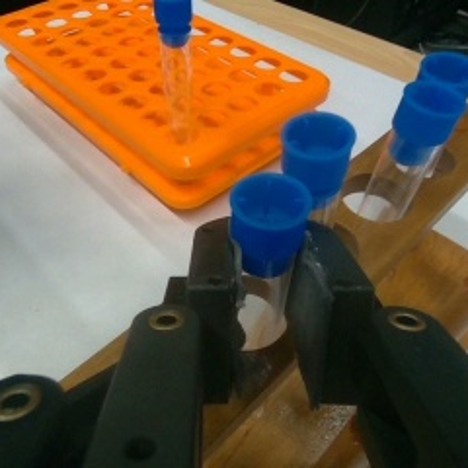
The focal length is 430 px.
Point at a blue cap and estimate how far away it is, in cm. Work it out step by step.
Location: (270, 199)
Edges: (231, 225), (305, 225)
Size in pixels = 305 - 231 = 74 px
Real size ≈ 1.3 cm
Distance = focal length * real size / size in pixels = 430 * 1.3 / 74 = 7.6 cm
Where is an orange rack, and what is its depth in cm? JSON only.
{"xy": [80, 43], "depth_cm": 30.5}
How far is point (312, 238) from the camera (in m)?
0.087
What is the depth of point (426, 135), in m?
0.112
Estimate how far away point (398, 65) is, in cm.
40.5
